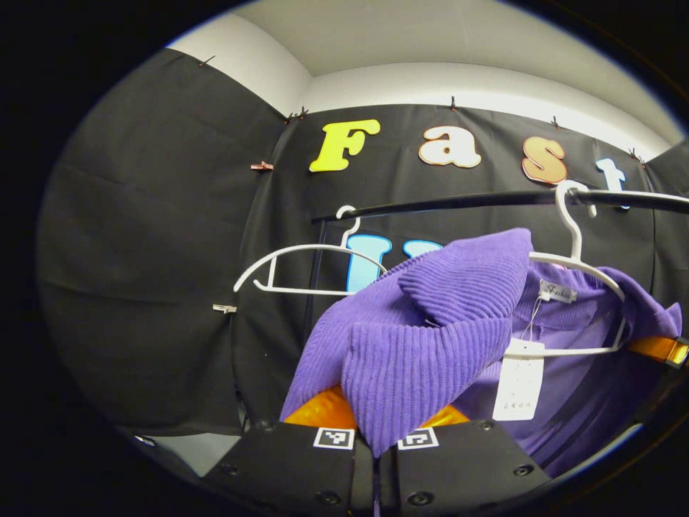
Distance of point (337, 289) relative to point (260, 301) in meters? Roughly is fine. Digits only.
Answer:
0.38
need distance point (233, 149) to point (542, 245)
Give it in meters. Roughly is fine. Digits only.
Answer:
1.30
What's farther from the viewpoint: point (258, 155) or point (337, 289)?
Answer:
point (258, 155)
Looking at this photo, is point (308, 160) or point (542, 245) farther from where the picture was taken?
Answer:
point (308, 160)
